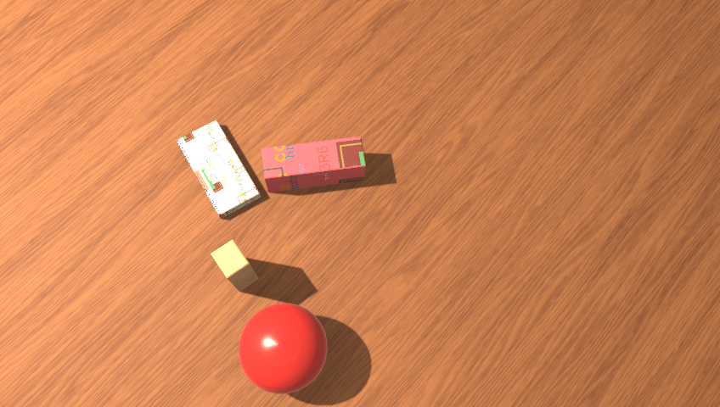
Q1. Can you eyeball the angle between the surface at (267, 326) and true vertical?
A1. Approximately 60 deg

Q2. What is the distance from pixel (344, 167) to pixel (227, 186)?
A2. Approximately 10 cm

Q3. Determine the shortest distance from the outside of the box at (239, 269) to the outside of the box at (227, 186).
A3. Approximately 4 cm

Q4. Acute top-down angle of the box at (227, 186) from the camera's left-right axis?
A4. Approximately 58 deg

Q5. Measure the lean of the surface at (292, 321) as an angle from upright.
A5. Approximately 56 deg

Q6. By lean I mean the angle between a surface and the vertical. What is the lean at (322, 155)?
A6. Approximately 90 deg

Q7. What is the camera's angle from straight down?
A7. Approximately 18 deg

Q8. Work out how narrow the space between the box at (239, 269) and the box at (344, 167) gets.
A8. Approximately 6 cm

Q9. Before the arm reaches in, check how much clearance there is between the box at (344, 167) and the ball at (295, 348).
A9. Approximately 10 cm

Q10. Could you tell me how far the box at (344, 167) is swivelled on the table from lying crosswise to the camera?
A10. Approximately 9 deg

